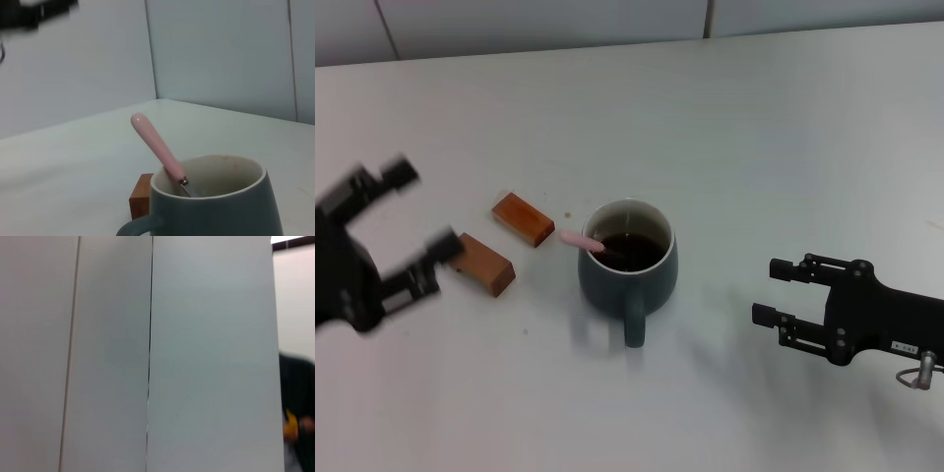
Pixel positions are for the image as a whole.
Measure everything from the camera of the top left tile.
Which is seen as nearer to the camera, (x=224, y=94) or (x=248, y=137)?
(x=248, y=137)

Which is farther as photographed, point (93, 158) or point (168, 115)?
point (168, 115)

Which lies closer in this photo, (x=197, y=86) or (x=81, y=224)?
(x=81, y=224)

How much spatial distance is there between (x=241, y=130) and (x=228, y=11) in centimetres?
22.6

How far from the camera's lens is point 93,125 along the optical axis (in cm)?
84.5

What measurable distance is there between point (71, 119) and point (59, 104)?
4.2 cm

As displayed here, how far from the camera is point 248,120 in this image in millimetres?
740

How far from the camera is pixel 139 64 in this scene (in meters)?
0.966

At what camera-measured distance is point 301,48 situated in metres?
0.671

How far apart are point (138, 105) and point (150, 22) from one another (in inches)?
7.34

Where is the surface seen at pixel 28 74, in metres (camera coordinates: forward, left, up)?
(0.839, 0.248, 0.084)

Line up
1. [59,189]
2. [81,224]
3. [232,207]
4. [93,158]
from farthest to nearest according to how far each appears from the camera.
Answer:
[93,158]
[59,189]
[81,224]
[232,207]

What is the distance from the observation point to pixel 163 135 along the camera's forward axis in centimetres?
71.7

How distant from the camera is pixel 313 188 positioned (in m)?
0.458

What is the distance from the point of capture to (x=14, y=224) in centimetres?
46.6

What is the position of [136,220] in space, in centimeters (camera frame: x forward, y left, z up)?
(27.5, 1.3, -6.5)

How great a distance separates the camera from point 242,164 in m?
0.314

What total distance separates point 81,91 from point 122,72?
10.2 cm

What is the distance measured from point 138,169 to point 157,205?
30.2 cm

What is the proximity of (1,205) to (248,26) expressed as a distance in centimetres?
48.4

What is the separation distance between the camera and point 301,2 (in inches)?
25.61

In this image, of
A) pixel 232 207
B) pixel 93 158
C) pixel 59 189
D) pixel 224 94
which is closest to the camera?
pixel 232 207

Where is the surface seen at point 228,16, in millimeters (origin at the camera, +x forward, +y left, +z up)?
(772, -127, 182)
